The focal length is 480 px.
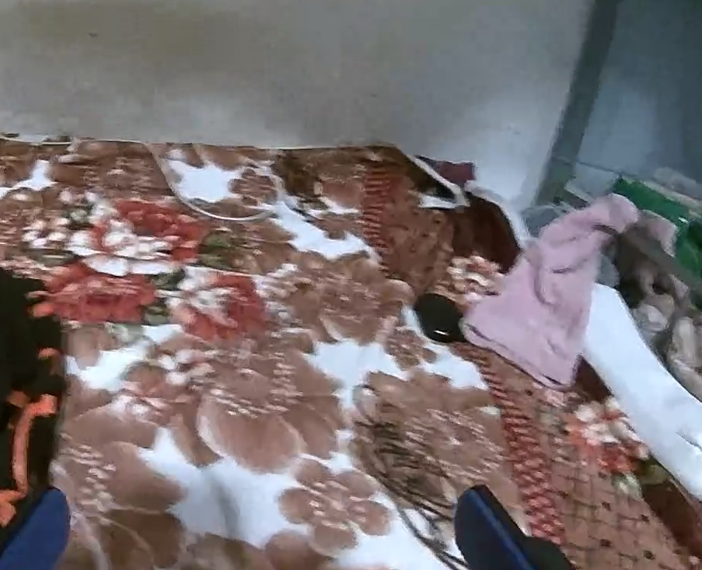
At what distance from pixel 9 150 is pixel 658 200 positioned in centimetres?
126.2

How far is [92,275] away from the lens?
20.01 inches

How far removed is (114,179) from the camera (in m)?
0.661

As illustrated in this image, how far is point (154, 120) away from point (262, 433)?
24.36 inches

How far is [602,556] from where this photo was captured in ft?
1.122

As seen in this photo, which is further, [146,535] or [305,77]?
[305,77]

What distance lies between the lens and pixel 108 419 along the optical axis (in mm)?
331

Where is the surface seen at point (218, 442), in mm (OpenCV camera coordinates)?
(-103, 123, 349)

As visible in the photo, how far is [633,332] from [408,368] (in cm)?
39.7

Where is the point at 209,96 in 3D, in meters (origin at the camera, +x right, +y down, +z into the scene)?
(-0.229, -0.334, 0.759)

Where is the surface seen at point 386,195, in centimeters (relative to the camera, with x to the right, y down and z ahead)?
(6.5, -15.7, 82.7)

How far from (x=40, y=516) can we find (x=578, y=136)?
1.109 metres

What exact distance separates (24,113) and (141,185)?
294 millimetres

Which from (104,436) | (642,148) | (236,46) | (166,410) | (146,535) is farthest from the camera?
(642,148)

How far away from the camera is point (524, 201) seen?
1.031 meters

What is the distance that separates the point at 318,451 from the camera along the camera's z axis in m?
0.380

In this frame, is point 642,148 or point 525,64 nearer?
point 525,64

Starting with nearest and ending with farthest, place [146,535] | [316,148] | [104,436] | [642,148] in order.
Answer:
[146,535], [104,436], [316,148], [642,148]

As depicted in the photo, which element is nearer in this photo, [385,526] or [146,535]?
[146,535]

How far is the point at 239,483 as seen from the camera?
32.1cm

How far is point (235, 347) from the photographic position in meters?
0.464

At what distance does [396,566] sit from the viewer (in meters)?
0.294

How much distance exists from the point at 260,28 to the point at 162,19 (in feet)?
0.546
